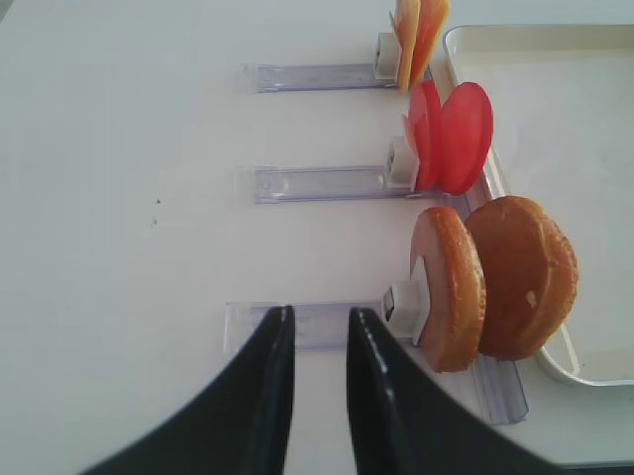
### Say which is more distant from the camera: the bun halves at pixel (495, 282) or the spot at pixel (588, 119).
Farther: the spot at pixel (588, 119)

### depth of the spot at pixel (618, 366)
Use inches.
12.5 inches.

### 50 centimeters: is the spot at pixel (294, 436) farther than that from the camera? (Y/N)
N

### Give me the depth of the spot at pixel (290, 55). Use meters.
0.508 meters or so.

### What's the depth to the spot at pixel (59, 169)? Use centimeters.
41.5 centimeters, roughly.

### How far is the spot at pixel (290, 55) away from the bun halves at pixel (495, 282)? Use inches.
Close to 13.0 inches.

